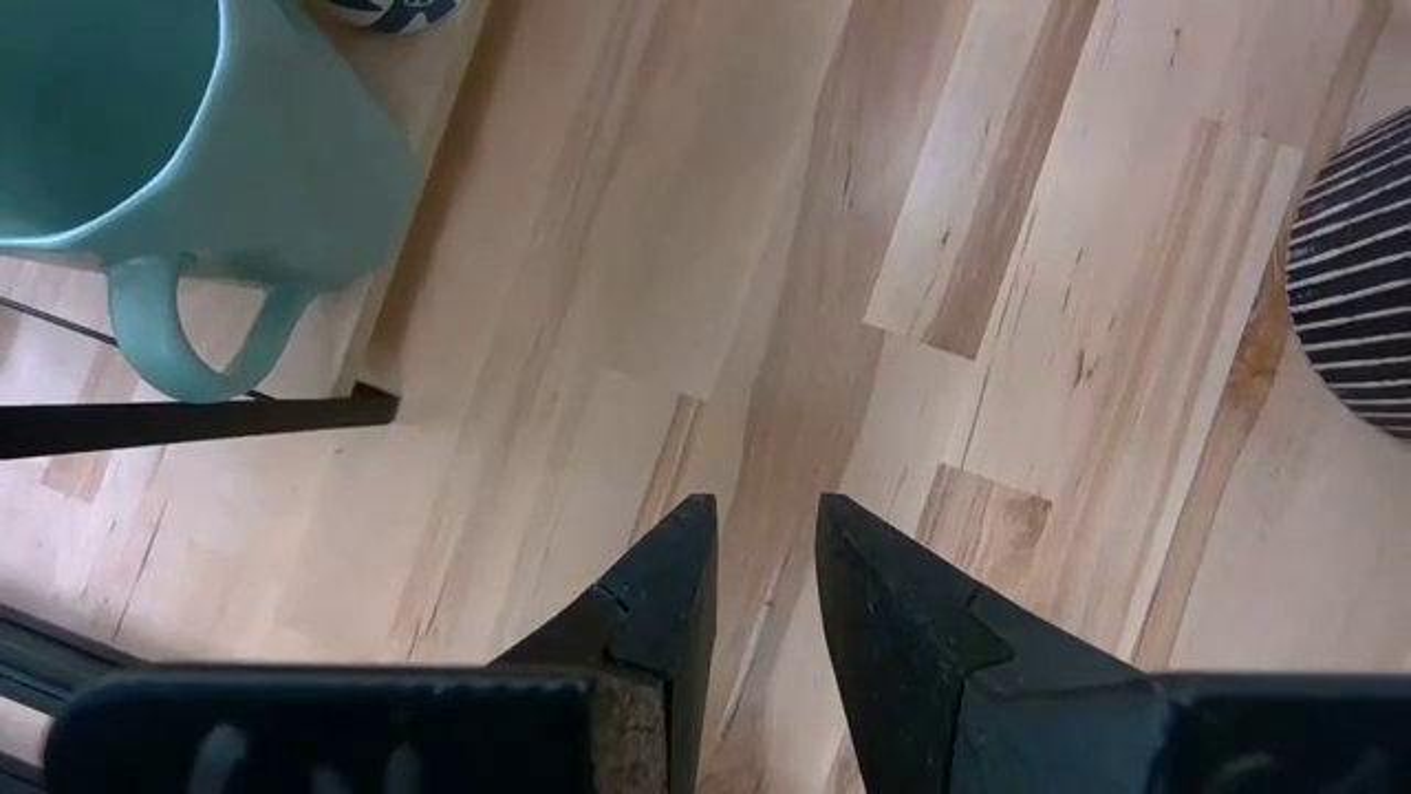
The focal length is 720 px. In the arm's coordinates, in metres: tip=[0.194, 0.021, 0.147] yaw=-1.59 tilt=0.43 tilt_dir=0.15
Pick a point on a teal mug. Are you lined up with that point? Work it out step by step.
Teal mug: pixel (208, 162)
Going straight down, the gripper lands at: (773, 487)
Gap right in the image: about -0.114 m
Gap up in the image: about 0.072 m
Image right, in the arm's axes = (cos(yaw), sin(yaw)) = (cos(-1.59), sin(-1.59)) = (-0.019, -1.000)
Image up, in the arm's axes = (-sin(yaw), cos(yaw)) = (1.000, -0.019)
Move = gap right * image right + gap up * image up = -0.114 * (-0.019, -1.000) + 0.072 * (1.000, -0.019) = (0.074, 0.113) m
Goal = tip + move = (0.194, 0.021) + (0.074, 0.113) = (0.268, 0.134) m
Length of the move = sqrt(0.074^2 + 0.113^2) = 0.135 m
Lined up (within 0.02 m)? 0.135 >= 0.02, so no
